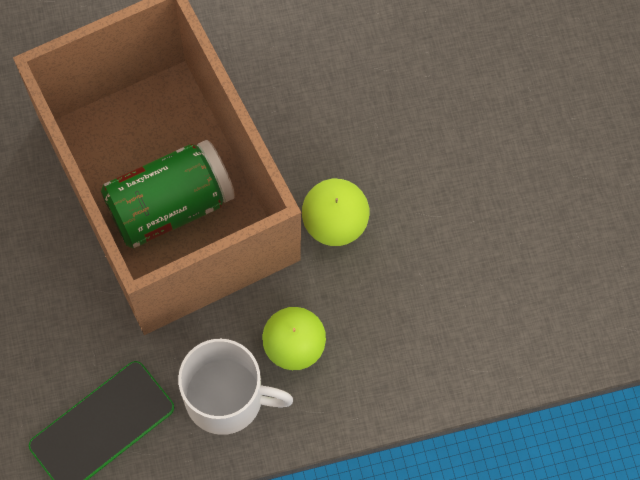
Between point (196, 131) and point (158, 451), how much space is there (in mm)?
385

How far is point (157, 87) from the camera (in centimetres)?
175.3

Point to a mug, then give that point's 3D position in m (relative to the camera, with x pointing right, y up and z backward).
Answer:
(225, 387), at (-0.107, -0.167, -1.639)

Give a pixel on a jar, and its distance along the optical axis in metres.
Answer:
[168, 193], 1.628 metres

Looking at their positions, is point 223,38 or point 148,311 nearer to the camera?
point 148,311

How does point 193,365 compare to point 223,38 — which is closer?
point 193,365

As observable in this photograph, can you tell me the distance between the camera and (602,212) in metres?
1.717

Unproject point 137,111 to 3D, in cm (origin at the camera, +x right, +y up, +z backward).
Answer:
(-21.9, 15.4, -174.3)

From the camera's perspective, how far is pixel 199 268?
1.535 metres

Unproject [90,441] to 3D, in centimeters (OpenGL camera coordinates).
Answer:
(-25.5, -22.4, -161.3)

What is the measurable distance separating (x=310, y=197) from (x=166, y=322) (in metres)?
0.218

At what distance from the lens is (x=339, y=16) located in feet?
5.874

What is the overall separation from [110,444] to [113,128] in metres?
0.381

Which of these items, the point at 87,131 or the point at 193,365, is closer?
the point at 193,365

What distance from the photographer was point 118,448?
161.1 cm

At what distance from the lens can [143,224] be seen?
162.8 centimetres

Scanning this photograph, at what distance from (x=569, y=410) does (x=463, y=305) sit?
27.42 inches

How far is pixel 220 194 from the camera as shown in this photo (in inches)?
65.03

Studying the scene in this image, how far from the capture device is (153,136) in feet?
5.687
